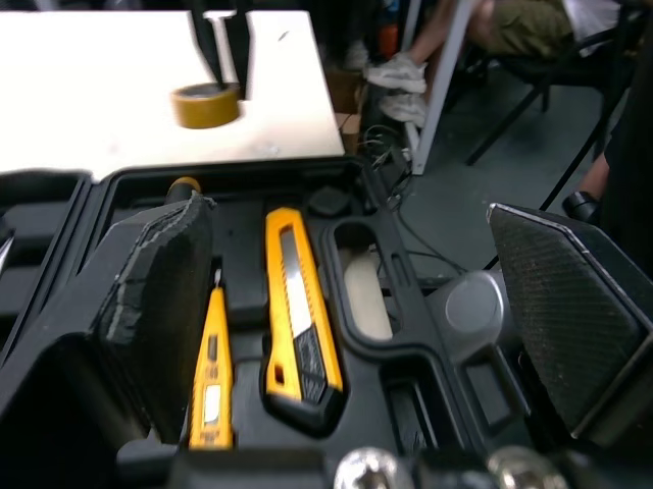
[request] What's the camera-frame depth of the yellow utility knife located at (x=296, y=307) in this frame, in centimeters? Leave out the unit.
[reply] 21.9
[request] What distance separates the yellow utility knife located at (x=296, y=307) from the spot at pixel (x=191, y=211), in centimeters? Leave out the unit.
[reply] 14.2
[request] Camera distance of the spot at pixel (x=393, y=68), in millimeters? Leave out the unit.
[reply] 1412
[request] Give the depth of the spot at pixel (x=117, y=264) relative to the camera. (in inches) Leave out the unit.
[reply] 2.4
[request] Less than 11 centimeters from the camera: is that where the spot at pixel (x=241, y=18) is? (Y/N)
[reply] N
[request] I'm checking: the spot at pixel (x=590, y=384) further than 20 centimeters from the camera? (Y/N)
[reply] N
